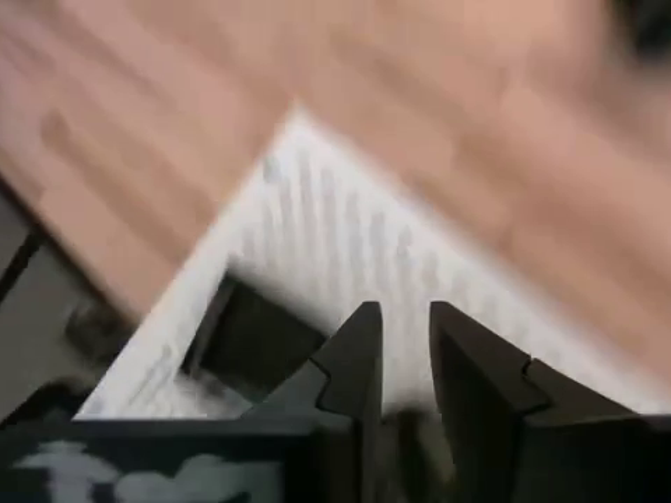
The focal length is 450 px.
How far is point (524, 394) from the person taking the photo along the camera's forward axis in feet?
0.20

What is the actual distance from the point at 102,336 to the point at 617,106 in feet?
1.50

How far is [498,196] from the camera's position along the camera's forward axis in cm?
33.8

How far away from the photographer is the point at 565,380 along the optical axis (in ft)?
0.21

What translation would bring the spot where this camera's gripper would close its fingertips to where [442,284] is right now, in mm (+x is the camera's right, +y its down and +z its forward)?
(29, -3, 93)

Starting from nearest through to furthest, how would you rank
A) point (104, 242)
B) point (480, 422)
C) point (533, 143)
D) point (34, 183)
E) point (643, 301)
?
1. point (480, 422)
2. point (643, 301)
3. point (533, 143)
4. point (104, 242)
5. point (34, 183)

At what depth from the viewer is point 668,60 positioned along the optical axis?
0.30 metres

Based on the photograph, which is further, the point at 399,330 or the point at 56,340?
the point at 56,340

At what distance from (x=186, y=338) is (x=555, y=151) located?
281 millimetres

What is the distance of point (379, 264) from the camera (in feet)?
0.69

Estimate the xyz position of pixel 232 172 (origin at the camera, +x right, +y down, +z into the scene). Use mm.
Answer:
(-93, -73, 426)

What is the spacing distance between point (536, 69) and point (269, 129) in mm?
229

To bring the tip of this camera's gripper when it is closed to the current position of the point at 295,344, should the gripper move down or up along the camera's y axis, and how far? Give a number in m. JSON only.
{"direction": "down", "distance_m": 0.025}

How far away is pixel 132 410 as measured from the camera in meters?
0.26

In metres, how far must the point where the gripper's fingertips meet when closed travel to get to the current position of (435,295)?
0.10

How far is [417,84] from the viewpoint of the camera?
36.5 centimetres

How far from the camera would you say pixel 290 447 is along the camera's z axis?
0.04 meters

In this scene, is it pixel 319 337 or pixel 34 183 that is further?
pixel 34 183

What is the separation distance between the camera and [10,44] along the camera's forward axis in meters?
0.54

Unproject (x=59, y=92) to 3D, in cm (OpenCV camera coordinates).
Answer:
(-29.7, -17.2, 51.1)

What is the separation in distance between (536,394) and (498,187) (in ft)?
0.99

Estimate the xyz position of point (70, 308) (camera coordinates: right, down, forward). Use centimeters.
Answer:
(-27.2, 5.8, 49.0)

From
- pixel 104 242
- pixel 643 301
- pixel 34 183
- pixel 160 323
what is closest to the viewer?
pixel 160 323

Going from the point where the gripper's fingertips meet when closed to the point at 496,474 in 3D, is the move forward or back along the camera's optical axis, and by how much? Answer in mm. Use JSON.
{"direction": "back", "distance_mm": 41}

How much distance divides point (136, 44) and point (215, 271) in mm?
349

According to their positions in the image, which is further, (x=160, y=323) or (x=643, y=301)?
(x=643, y=301)

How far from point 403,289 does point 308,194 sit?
6.7 centimetres
